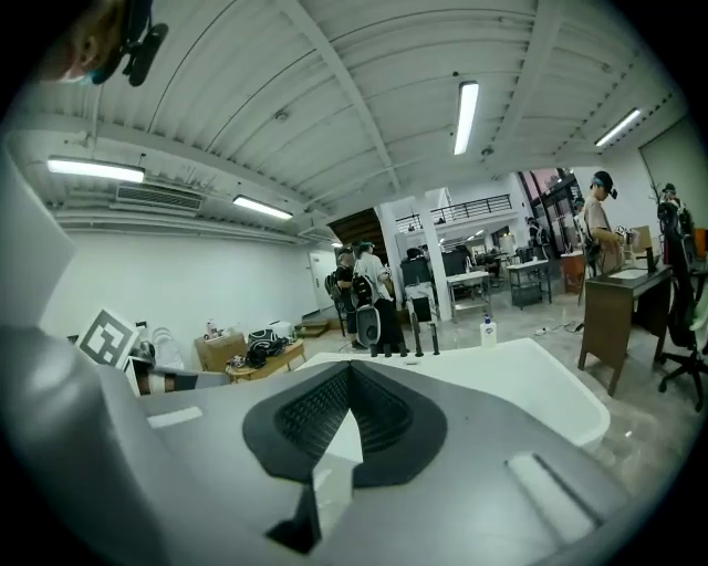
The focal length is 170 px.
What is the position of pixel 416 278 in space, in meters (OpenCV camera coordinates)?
(1.319, -0.045, 3.286)

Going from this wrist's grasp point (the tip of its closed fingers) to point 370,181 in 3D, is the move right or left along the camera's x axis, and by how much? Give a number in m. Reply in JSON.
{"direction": "right", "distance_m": 0.358}

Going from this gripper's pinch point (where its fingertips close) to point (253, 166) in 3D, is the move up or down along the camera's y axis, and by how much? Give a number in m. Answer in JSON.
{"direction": "up", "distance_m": 1.637}

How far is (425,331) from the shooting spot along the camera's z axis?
2607mm

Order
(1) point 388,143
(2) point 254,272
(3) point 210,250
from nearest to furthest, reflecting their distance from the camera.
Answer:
(1) point 388,143, (3) point 210,250, (2) point 254,272

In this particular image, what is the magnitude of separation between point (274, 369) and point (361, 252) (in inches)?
65.40

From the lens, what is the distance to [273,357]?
1.610 metres

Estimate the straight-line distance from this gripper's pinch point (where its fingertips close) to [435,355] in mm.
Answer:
1028

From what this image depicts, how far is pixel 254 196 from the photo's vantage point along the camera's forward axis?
2563mm

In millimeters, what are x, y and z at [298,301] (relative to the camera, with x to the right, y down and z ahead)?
(-1583, 622, 4812)

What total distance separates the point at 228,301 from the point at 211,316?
468mm

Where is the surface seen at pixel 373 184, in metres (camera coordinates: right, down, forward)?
(0.428, -1.902, 3.034)

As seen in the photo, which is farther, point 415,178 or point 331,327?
point 331,327

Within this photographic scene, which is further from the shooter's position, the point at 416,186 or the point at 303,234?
the point at 303,234

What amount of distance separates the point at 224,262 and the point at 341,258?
98.77 inches

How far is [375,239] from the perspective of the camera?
180.21 inches

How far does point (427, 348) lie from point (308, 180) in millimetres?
3225

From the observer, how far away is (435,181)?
2.943 m

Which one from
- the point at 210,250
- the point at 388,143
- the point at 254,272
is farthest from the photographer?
the point at 254,272

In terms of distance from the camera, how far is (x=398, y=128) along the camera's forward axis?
1679 millimetres

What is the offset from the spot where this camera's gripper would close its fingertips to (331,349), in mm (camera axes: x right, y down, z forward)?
(-351, 1173, 2705)

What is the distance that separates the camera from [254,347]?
1547 mm

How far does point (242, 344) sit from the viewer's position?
2208 millimetres

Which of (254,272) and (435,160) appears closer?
(435,160)

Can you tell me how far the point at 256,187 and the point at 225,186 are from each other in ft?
1.705

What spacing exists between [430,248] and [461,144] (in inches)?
71.46

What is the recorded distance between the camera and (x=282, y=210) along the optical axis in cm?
280.2
